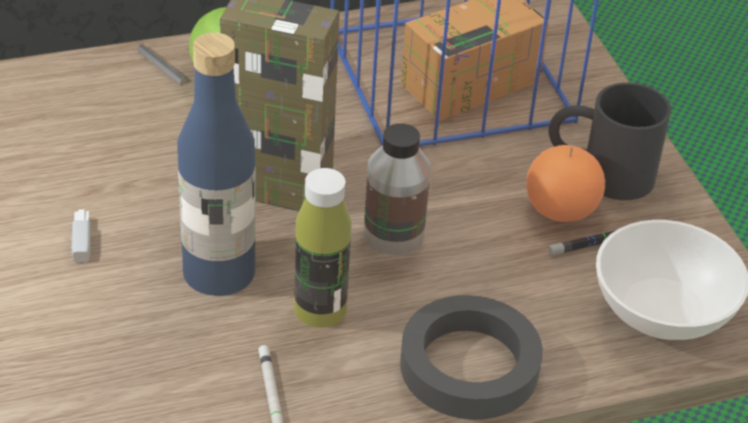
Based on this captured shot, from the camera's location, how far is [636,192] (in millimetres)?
1395

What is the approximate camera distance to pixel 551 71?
1.535m

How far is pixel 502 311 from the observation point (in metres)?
1.256

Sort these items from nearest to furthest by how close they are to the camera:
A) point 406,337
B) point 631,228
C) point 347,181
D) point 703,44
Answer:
1. point 406,337
2. point 631,228
3. point 347,181
4. point 703,44

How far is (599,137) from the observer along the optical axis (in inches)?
53.96

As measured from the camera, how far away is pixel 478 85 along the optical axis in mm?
1471

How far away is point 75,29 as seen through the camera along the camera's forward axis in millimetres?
1765

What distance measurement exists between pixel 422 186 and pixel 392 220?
0.040 m

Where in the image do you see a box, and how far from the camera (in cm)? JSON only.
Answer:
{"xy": [285, 91], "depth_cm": 128.3}

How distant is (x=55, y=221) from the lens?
4.404 ft

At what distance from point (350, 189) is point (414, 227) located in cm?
9.7

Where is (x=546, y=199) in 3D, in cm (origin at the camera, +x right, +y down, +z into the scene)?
(14.7, -1.0, 134.0)

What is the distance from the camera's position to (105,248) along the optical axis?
1321 mm

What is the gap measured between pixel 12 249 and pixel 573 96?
1.795ft

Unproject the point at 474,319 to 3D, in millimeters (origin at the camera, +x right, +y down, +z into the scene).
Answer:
(80, 86, 1262)

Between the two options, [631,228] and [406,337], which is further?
[631,228]

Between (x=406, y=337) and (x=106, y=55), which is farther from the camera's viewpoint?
(x=106, y=55)

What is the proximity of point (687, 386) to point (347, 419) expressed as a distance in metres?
0.271
